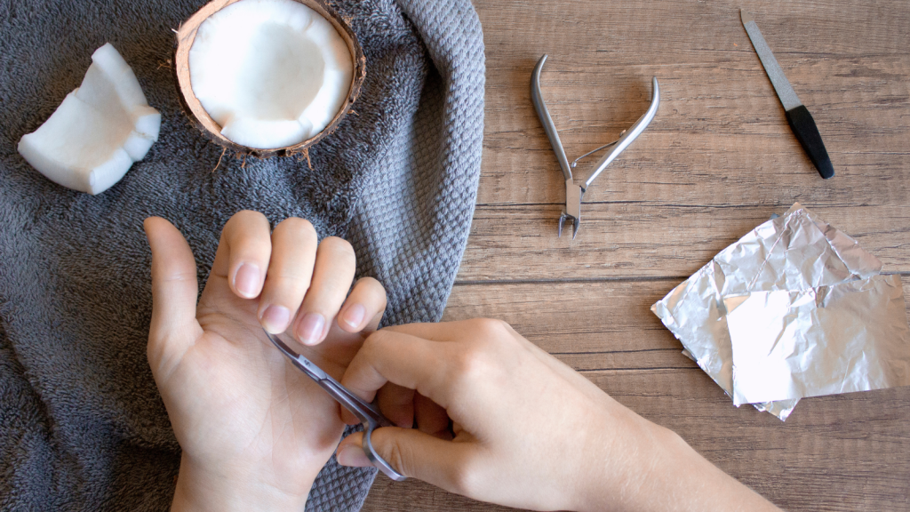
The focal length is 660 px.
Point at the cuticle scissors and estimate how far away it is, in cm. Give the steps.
Location: (347, 403)
Edge pixels: (263, 330), (405, 477)
Apparent size = √((405 - 263)² + (477 - 330)²) = 204 px
Real size ≈ 8.6 cm
Depth = focal length × real size / apparent size = 660 × 8.6 / 204 = 27.8 cm
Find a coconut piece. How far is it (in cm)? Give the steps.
Location: (95, 129)
Edge pixels: (54, 181), (135, 76)
Apparent size = √((135 - 54)² + (181 - 76)²) = 133 px
Real size ≈ 6.9 cm
Depth = focal length × real size / apparent size = 660 × 6.9 / 133 = 34.2 cm
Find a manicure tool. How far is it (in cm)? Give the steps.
Location: (562, 155)
Edge pixels: (545, 55), (572, 239)
Apparent size = √((572 - 545)² + (239 - 55)²) = 186 px
Real size ≈ 10.3 cm
Depth = focal length × real size / apparent size = 660 × 10.3 / 186 = 36.5 cm
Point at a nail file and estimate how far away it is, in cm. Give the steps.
Location: (789, 100)
Edge pixels: (740, 9), (829, 177)
Apparent size = √((829 - 740)² + (177 - 9)²) = 190 px
Real size ≈ 10.9 cm
Depth = focal length × real size / apparent size = 660 × 10.9 / 190 = 37.9 cm
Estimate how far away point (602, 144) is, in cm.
37.8
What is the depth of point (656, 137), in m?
0.38
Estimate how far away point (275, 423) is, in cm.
29.5
